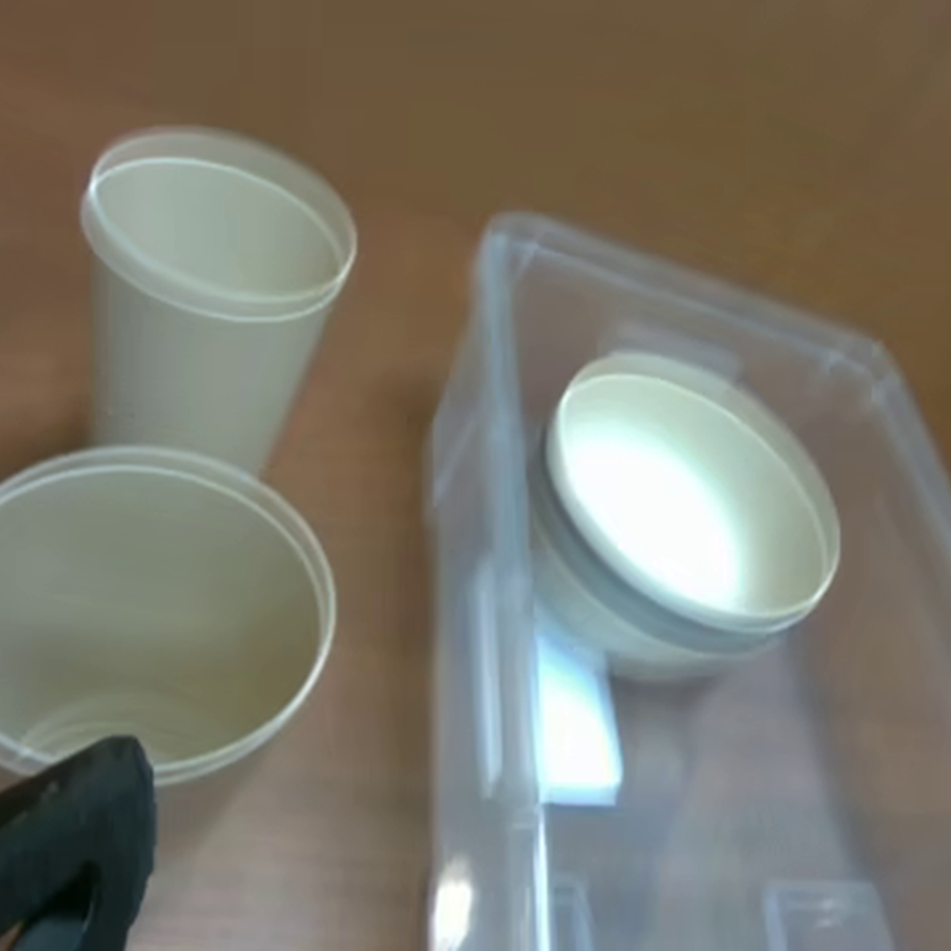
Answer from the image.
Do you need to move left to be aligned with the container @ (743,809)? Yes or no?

no

